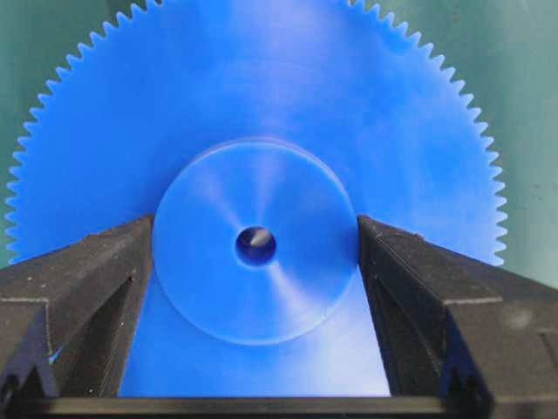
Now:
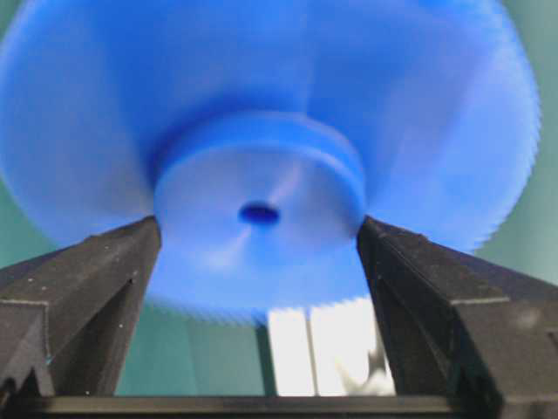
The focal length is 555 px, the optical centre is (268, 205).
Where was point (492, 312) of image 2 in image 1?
on the gripper
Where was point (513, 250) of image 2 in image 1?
hidden
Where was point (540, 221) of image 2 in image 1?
[542, 247]
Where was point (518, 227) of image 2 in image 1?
[520, 254]
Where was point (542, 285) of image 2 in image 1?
on the gripper
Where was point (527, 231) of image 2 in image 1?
[529, 258]
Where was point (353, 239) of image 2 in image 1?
moved
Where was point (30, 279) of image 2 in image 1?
on the gripper
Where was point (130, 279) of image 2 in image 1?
on the gripper
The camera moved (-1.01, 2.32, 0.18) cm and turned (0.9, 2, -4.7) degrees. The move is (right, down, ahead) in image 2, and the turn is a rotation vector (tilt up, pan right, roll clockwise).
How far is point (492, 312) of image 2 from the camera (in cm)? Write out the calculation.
Same point in image 1: it moves with the camera, so can't triangulate
Depth ~ 9.2 cm
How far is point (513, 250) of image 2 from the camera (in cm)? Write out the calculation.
Same point in image 1: hidden, so can't triangulate
Depth ~ 23.5 cm
